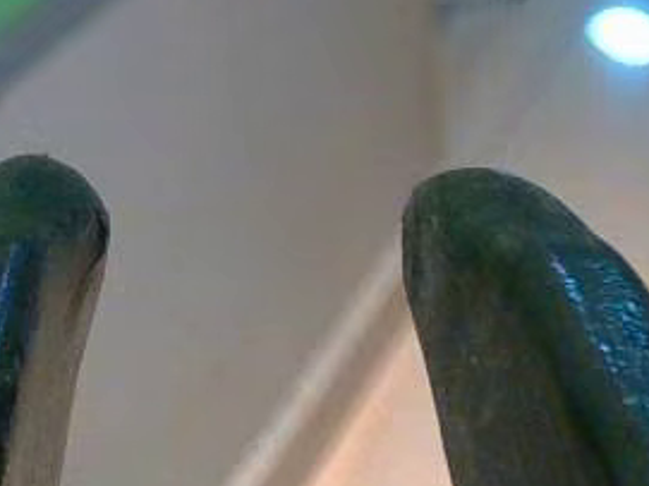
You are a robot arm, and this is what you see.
> which is deeper the point at (49, 56) or the point at (37, 178)
Format: JSON
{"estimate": "point at (49, 56)"}
> which is deeper the point at (37, 25) or the point at (238, 475)
Format: JSON
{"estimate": "point at (238, 475)"}
> which is deeper the point at (523, 319) or the point at (267, 480)
Format: JSON
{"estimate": "point at (267, 480)"}
